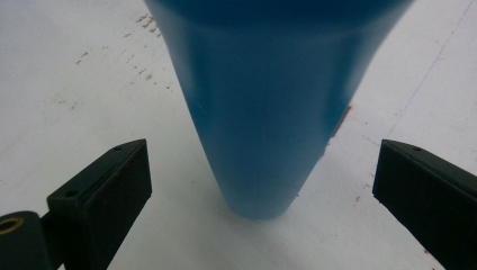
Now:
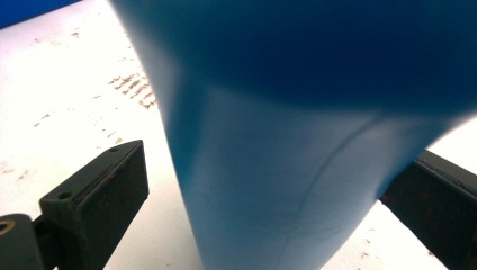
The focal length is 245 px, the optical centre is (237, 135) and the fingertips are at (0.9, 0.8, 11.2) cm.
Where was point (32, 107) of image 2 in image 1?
[72, 45]
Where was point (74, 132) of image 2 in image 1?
[110, 69]
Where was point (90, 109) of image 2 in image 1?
[122, 47]
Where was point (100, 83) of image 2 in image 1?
[129, 22]
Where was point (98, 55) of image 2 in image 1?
out of view
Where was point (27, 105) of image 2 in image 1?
[68, 43]
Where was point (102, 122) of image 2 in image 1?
[134, 59]
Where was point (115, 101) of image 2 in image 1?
[144, 39]
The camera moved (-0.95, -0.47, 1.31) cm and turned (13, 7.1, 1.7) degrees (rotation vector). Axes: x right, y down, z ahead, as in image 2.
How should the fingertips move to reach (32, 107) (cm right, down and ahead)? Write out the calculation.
In image 1: (72, 45)
Lens distortion: small
With the camera's turn undone = (72, 45) rotated by (-13, -7.1, -1.7) degrees = (33, 104)
Shift in y = 104 − 107 = -3 px, too small to triangulate
Depth by eye ≈ 22.2 cm
Right of the camera ≈ -18.8 cm
Down from the camera ≈ -2.6 cm
From the fingertips = (right, down, depth) − fingertips = (-18.8, -2.6, 22.2) − (0.9, 0.8, 11.2) = (-19.7, -3.4, 11.0) cm
Between the fingers? no
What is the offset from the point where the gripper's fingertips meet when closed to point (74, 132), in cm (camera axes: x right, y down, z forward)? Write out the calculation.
In image 1: (110, 69)
Lens distortion: small
With the camera's turn undone = (110, 69) rotated by (-13, -7.1, -1.7) degrees = (73, 128)
Shift in y = 128 − 132 = -4 px, too small to triangulate
Depth by eye ≈ 20.6 cm
Right of the camera = (x − centre x) × depth / focal length = (74 − 237) × 20.6 / 245 = -13.7 cm
Down from the camera = (y − centre y) × depth / focal length = (132 − 135) × 20.6 / 245 = -0.3 cm
From the fingertips = (right, down, depth) − fingertips = (-13.7, -0.3, 20.6) − (0.9, 0.8, 11.2) = (-14.6, -1.1, 9.4) cm
Between the fingers? no
